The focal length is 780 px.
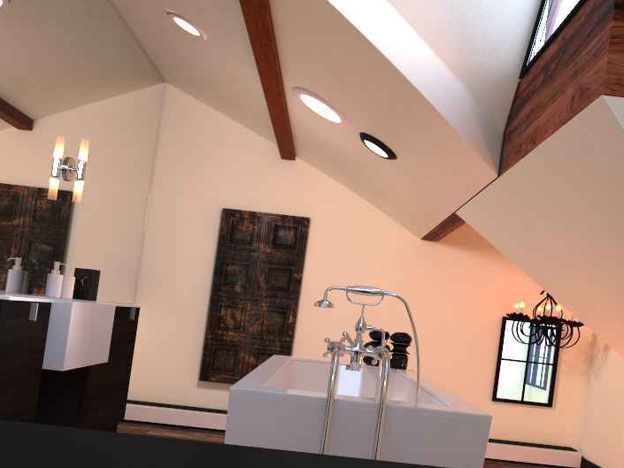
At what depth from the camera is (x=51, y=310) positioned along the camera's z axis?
3.02 metres

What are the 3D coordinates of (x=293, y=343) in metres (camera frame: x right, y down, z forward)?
(-0.14, 0.81, 5.77)

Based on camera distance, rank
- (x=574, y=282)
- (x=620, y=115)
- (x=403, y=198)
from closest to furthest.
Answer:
(x=620, y=115) < (x=574, y=282) < (x=403, y=198)

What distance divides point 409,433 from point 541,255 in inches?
50.2

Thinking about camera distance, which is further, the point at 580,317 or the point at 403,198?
the point at 403,198

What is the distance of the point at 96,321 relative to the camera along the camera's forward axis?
11.0 feet

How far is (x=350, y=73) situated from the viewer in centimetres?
335

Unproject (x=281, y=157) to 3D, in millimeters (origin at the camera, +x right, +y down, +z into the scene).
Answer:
(-226, -561, 5860)

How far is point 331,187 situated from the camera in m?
5.91

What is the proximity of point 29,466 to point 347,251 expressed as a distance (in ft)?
17.5

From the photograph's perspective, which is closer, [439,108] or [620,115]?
[620,115]

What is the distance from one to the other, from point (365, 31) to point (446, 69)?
42cm

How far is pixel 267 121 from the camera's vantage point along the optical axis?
5.33 metres

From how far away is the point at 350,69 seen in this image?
330 centimetres

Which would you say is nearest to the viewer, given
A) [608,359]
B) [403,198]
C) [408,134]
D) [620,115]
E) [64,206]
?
[620,115]

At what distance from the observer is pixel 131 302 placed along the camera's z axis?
5722mm

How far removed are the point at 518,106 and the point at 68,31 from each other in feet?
7.25

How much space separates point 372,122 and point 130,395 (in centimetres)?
305

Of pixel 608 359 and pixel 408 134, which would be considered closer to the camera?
pixel 408 134

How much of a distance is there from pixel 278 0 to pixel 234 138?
9.68 ft

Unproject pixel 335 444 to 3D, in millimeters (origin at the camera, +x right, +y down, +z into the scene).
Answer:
(70, 641, 2345)

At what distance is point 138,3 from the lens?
4315mm

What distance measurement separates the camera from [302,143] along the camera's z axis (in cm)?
536
